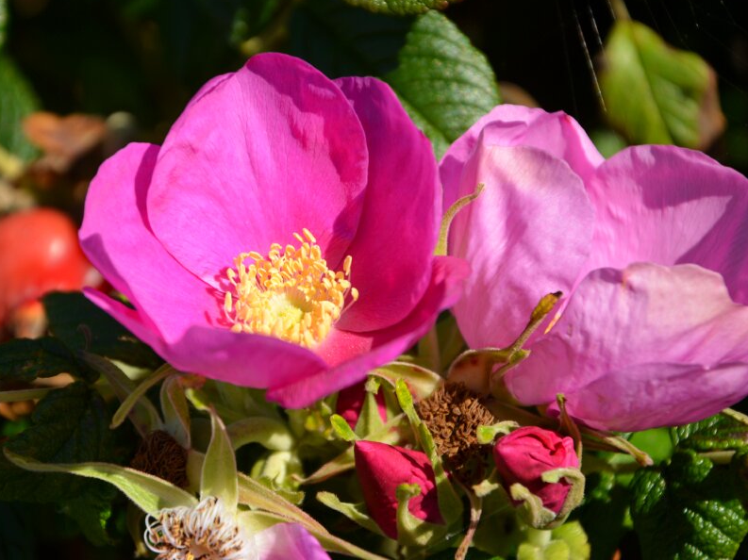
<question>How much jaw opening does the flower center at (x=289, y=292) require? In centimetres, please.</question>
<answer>Approx. 2.6 centimeters.</answer>
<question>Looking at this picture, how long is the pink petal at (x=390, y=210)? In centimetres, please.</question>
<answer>Approx. 4.2 centimeters.</answer>
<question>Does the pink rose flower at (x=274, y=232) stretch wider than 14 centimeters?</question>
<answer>No.</answer>
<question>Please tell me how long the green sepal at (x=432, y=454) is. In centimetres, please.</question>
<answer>Approx. 2.5 centimeters.</answer>
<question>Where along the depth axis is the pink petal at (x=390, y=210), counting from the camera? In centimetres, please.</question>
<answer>Approx. 27.9 centimeters.</answer>
